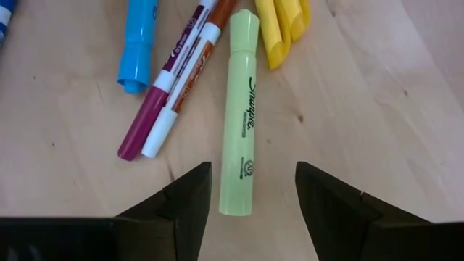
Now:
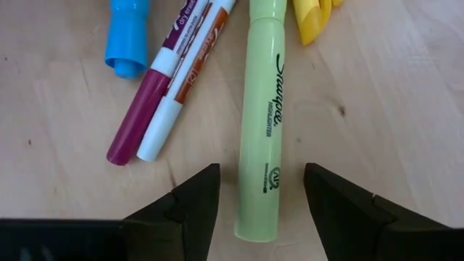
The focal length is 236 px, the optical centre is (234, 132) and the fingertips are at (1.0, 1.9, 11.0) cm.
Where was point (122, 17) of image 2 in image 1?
[133, 46]
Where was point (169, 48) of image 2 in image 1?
[167, 70]
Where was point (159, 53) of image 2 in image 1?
[159, 74]
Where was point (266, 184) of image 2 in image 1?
[242, 172]
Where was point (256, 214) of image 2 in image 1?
[234, 195]
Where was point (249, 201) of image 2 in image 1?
[229, 185]
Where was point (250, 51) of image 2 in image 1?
[230, 74]
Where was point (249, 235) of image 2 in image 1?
[229, 210]
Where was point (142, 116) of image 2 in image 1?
[146, 122]
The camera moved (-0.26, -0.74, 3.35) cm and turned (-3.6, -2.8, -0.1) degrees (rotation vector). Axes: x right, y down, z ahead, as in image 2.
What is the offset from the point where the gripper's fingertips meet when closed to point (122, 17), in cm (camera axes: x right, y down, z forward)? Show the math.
Match in image 1: (133, 46)
Lens distortion: small
Without the rotation = (133, 46) rotated by (3.6, 2.8, 0.1) degrees = (144, 31)
Parallax in x = 144 - 122 = 22 px
Pixels from centre = 144 - 234 = -90 px
Depth = (focal length * move right - pixels from centre * move ahead) / parallax = (236 * (-0.26) - (-90) * 3.35) / 22 = (-61.36 - (-301.5)) / 22 = 240.14 / 22 = 10.9 cm
Right of the camera ~ -5.3 cm
Down from the camera ~ -5.5 cm
Offset = (right, down, depth) - fingertips = (-5.3, -5.5, 10.9) - (1.0, 1.9, 11.0) = (-6.3, -7.4, -0.1) cm
Would the fingertips close on that exact spot? no
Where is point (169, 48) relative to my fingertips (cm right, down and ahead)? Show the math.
Match in image 1: (167, 70)
Lens distortion: small, but the parallax is too slight for a reliable depth
Depth by eye ~ 10.9 cm
Right of the camera = (x - centre x) * depth / focal length = (169 - 234) * 10.9 / 236 = -3.0 cm
Down from the camera = (y - centre y) * depth / focal length = (48 - 132) * 10.9 / 236 = -3.9 cm
Offset = (right, down, depth) - fingertips = (-3.0, -3.9, 10.9) - (1.0, 1.9, 11.0) = (-4.0, -5.8, -0.1) cm
Would the fingertips close on that exact spot? no
